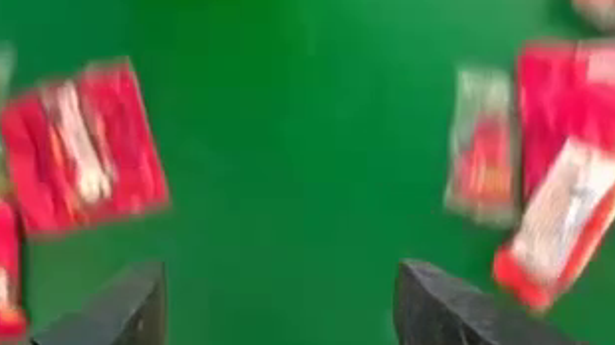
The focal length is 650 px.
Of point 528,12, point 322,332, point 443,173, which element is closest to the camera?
point 322,332

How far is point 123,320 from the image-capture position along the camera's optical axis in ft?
0.26

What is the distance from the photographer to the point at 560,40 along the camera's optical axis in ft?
1.17

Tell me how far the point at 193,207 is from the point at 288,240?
0.05 m

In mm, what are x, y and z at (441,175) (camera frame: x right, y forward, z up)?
(66, 332, -2)

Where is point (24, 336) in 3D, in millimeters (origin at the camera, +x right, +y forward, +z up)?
(-137, 298, -79)

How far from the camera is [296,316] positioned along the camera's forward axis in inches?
12.17

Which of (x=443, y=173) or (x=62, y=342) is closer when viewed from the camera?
(x=62, y=342)

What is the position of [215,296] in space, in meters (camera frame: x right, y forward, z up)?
(-0.045, 0.310, -0.060)

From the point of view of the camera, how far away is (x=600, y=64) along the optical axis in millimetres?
339

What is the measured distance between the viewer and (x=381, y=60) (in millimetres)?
349

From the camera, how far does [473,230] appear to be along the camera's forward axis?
325mm

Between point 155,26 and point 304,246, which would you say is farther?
point 155,26

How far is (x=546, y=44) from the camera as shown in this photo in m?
0.35

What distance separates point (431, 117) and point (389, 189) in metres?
0.04

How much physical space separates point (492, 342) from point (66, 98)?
29.3 cm

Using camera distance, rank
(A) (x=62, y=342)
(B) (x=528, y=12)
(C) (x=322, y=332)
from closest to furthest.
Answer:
(A) (x=62, y=342) < (C) (x=322, y=332) < (B) (x=528, y=12)

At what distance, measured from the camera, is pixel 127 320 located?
0.08 metres

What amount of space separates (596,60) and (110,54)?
0.821ft

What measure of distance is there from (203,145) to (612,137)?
20.0 centimetres

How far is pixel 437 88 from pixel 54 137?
0.653 ft

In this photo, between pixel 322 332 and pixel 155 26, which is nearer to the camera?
pixel 322 332

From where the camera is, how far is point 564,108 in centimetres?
33.6
